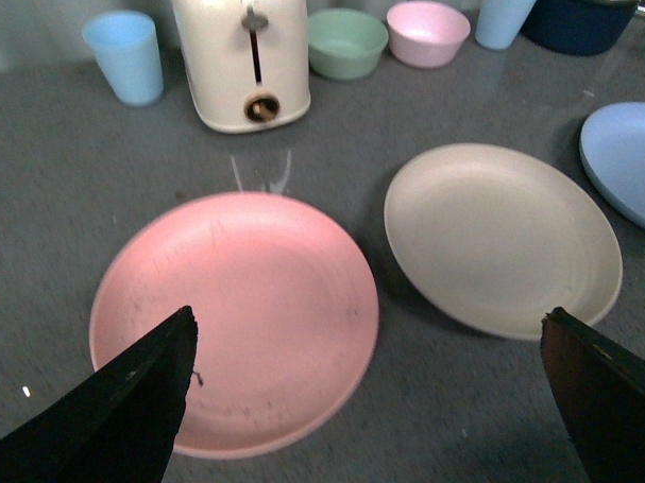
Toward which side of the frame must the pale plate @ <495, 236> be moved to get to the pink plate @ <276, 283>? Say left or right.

left

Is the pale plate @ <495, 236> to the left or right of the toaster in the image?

right

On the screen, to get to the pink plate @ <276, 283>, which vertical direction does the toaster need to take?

down

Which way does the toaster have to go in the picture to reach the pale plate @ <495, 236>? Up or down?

down

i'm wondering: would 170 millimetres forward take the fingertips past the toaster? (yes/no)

No.

